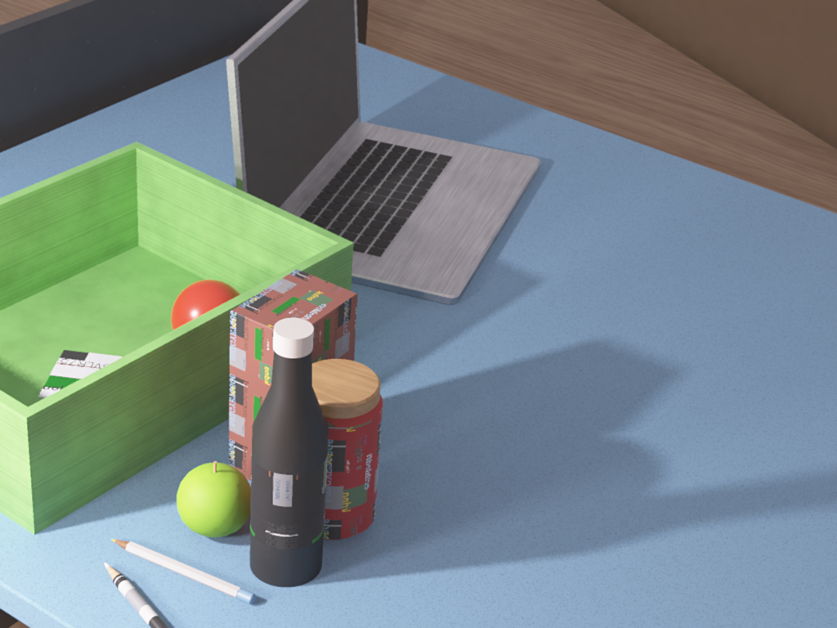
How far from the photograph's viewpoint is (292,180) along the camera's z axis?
188.4cm

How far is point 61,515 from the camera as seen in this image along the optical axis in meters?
1.410

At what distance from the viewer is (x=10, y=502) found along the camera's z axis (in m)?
1.396

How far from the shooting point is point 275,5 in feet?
7.687

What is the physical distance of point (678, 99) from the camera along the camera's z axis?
4066 millimetres

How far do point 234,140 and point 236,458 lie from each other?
15.82 inches

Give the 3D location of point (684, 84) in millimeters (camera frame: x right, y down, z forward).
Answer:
(660, -569, 4144)

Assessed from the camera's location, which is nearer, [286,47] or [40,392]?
[40,392]

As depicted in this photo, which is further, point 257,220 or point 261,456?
point 257,220

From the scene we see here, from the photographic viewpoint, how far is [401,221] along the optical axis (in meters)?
1.867

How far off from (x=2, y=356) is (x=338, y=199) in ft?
1.511

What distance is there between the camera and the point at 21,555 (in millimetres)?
1369

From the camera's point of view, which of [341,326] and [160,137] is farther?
[160,137]

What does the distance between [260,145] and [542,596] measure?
0.641 metres

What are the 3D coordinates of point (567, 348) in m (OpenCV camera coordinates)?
(0.151, 0.035, 1.691)

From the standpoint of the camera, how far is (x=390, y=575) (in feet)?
4.524

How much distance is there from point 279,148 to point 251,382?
48.2 cm

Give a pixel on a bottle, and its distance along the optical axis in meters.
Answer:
(288,466), 1.292 meters
